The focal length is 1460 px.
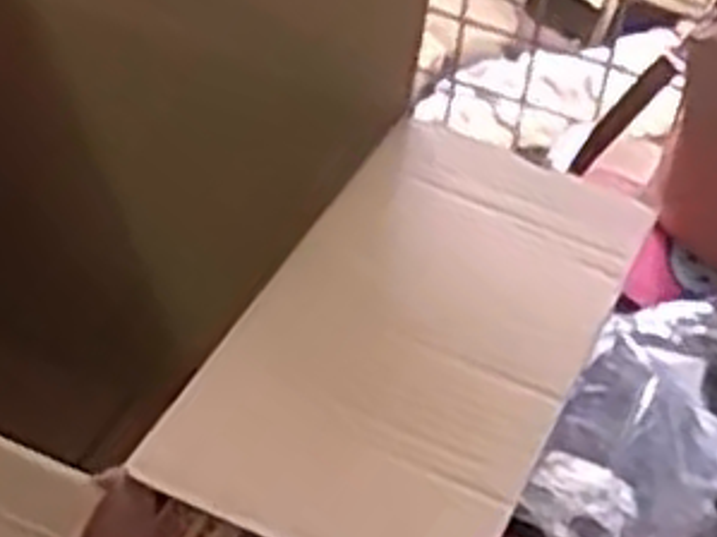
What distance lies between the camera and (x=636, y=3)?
3.156 feet

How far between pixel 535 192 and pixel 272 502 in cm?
23.1

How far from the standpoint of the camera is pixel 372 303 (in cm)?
64.7

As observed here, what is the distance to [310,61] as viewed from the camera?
743 millimetres

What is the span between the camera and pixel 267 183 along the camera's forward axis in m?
0.801

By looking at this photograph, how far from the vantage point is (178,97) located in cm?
80.0

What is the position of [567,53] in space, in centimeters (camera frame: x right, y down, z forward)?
(14.4, -14.8, 100.2)

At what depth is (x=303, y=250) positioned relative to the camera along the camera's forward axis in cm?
66.2

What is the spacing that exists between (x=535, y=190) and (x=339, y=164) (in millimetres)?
116

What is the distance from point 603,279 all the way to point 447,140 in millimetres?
116

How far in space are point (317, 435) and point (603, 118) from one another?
1.664ft

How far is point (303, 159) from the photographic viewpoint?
2.561ft

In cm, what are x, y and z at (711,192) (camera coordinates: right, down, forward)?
(20.9, -4.5, 85.3)

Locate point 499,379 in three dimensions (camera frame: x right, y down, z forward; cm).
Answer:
(6.1, 4.8, 62.2)

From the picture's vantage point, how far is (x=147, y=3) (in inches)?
30.56

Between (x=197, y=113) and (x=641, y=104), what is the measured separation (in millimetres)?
349

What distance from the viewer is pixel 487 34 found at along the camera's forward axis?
102.7cm
